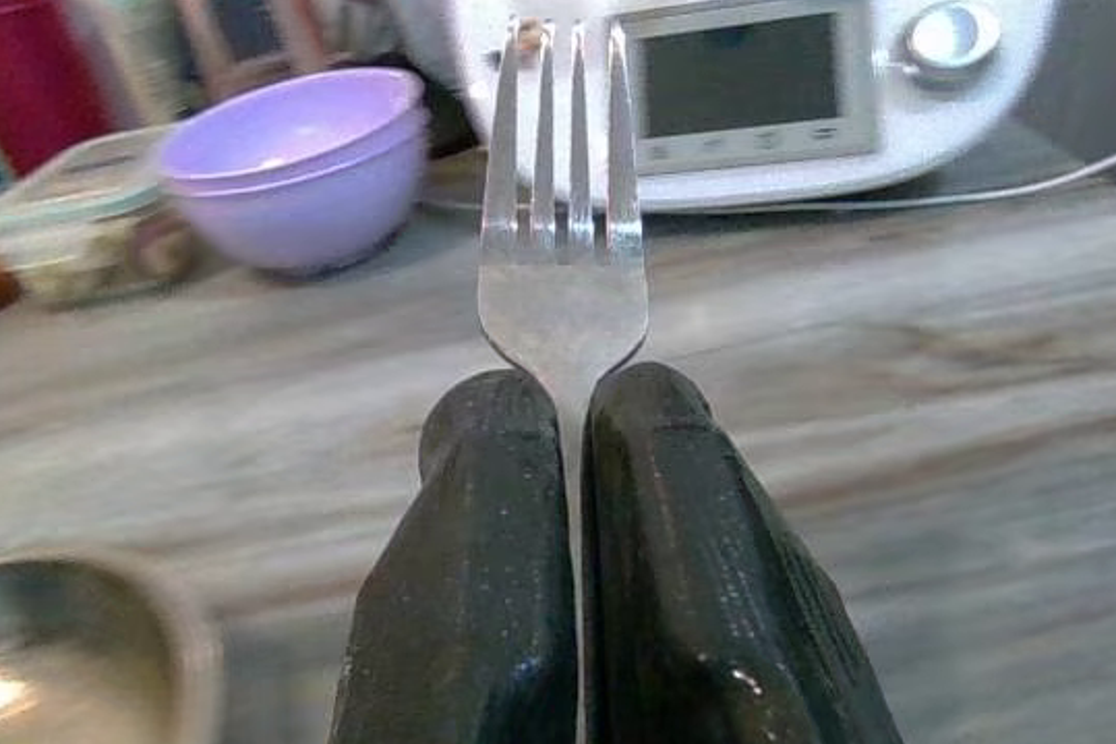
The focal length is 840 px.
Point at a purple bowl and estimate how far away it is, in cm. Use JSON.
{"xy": [284, 131], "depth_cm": 49.8}
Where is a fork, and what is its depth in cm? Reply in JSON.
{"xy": [560, 289], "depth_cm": 11.7}
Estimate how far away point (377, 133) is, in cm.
41.5
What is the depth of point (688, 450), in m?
0.073
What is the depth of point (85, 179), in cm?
49.0
